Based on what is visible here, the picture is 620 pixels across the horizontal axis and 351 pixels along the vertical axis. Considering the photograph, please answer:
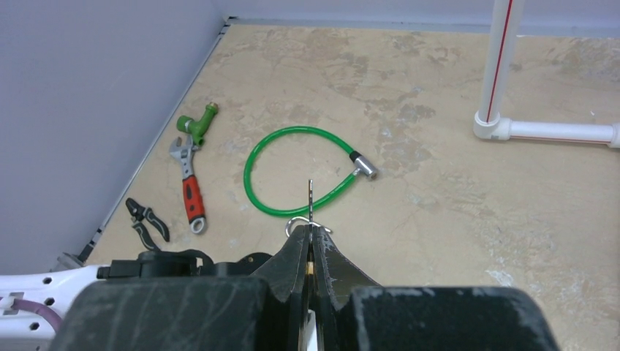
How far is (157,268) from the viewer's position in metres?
0.298

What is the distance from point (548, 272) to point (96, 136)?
88.0 cm

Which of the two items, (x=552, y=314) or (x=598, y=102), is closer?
(x=552, y=314)

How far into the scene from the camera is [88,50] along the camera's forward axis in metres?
0.655

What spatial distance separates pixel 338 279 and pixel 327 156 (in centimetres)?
50.9

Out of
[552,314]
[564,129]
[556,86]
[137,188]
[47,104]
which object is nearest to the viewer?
[552,314]

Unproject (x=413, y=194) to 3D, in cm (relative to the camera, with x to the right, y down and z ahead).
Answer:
(15.4, 2.3, 50.2)

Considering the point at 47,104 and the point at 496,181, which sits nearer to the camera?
the point at 496,181

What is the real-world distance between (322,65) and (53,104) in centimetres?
55.2

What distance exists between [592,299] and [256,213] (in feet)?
1.630

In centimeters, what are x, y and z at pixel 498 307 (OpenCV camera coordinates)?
(1.9, 1.3, 3.2)

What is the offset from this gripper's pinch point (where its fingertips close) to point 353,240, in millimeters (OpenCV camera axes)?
(62, 70, 358)

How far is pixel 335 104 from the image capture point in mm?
628

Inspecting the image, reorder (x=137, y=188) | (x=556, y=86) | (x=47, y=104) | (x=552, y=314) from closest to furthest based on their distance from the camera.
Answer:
(x=552, y=314)
(x=556, y=86)
(x=47, y=104)
(x=137, y=188)

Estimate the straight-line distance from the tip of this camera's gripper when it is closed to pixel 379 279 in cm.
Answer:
35.5

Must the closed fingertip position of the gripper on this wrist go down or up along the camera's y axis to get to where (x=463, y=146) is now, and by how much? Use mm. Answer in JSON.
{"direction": "up", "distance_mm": 79}

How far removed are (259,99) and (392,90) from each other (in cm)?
29.4

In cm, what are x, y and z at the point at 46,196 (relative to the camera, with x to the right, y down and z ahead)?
(-56.6, 3.5, 65.9)

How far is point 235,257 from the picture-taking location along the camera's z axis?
1.858 feet

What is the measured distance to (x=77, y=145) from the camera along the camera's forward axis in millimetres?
684

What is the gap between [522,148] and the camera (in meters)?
0.473

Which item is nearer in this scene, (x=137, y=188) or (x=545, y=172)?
(x=545, y=172)

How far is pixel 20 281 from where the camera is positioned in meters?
0.257

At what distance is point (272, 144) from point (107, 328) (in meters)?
0.622

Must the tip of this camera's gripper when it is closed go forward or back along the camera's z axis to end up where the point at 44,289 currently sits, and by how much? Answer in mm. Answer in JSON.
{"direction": "forward", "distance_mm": 109}

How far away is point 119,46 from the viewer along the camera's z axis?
2.312 ft

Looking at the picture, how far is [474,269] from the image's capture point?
43.0 centimetres
